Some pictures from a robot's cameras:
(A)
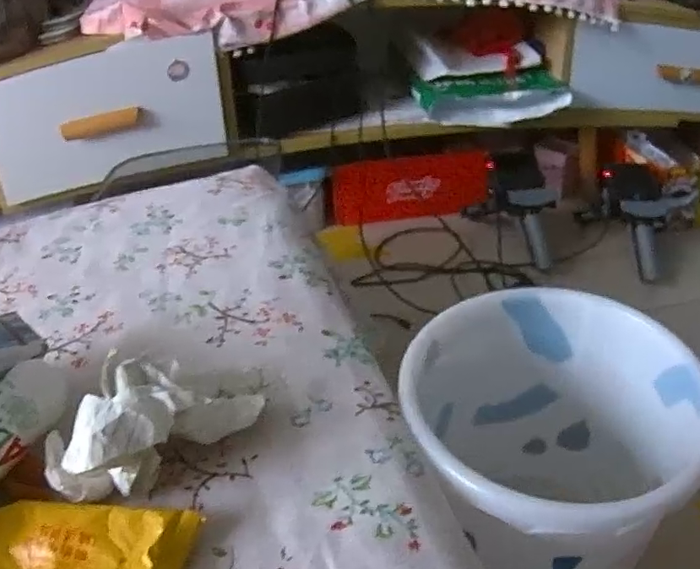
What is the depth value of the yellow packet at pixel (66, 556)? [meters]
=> 0.220 metres.
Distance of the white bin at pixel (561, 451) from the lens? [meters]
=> 0.418 metres.
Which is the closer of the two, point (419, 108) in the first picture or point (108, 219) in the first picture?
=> Point (108, 219) in the first picture.
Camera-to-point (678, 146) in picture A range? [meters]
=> 0.958 metres.
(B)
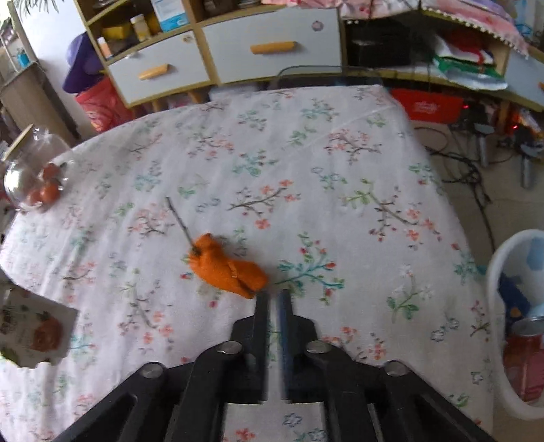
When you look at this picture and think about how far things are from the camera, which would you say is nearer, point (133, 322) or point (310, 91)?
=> Point (133, 322).
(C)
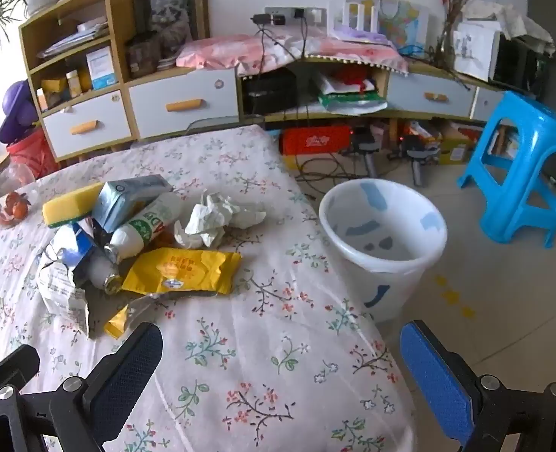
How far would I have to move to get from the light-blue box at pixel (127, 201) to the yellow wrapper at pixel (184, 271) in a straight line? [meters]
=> 0.098 metres.
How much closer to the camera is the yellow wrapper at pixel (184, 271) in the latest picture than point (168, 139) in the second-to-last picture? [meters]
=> 0.044 metres.
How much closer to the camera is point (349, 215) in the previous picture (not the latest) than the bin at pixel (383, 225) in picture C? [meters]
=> 0.262 metres.
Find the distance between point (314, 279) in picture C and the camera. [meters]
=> 0.268 metres.
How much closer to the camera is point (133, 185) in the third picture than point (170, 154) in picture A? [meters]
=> 0.578 metres.
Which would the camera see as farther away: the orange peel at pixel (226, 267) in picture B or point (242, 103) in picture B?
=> Point (242, 103) in picture B.
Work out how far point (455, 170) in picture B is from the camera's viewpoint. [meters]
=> 0.514 metres.
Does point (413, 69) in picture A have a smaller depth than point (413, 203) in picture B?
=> No.
